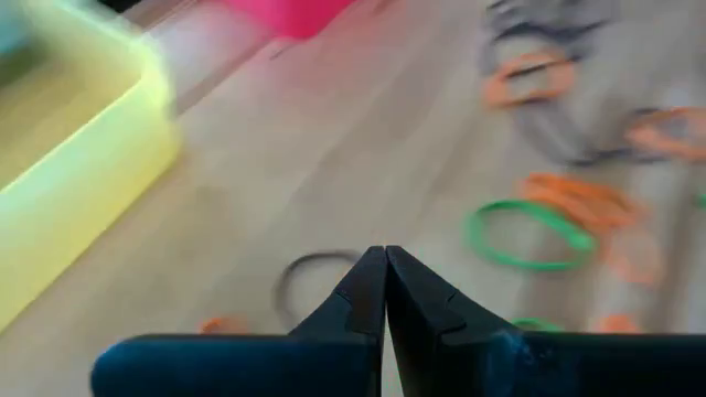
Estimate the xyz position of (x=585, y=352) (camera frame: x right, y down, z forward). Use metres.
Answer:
(0.023, 0.015, 0.035)

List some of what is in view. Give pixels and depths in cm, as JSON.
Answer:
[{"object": "yellow basket", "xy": [67, 165], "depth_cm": 14.0}]

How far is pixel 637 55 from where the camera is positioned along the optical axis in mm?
301

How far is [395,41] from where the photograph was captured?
0.894 feet

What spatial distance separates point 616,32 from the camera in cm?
31.1

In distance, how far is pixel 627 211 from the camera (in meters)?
0.231

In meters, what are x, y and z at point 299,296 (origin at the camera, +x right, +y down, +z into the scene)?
(-0.029, 0.048, 0.183)

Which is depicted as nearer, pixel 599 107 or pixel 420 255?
pixel 420 255

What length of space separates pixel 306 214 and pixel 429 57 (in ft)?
0.518

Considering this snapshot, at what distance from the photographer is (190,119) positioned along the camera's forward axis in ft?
0.722

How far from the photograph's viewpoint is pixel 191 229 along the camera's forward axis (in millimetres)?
191

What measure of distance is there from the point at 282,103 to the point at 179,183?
8.2 cm

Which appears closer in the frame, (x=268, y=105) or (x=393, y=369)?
(x=393, y=369)

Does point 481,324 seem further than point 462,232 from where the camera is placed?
No

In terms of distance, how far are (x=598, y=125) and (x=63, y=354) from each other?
1.150 feet

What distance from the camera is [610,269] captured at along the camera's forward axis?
0.212m

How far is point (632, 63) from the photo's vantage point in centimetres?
29.6

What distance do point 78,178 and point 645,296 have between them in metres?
0.299
